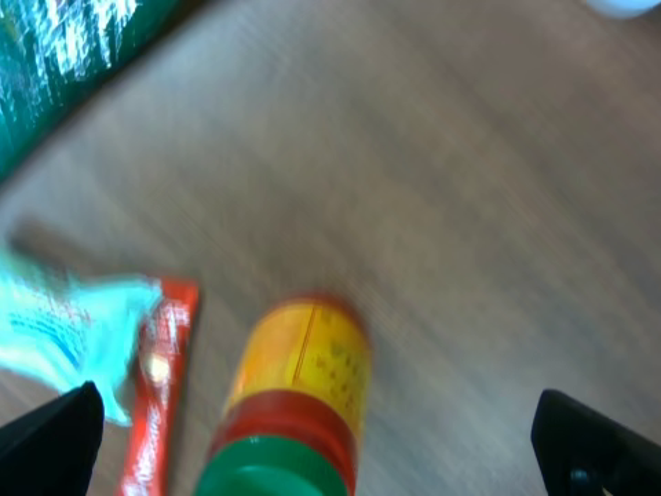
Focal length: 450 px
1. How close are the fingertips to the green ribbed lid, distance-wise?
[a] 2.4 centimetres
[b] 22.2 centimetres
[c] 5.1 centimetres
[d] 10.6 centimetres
c
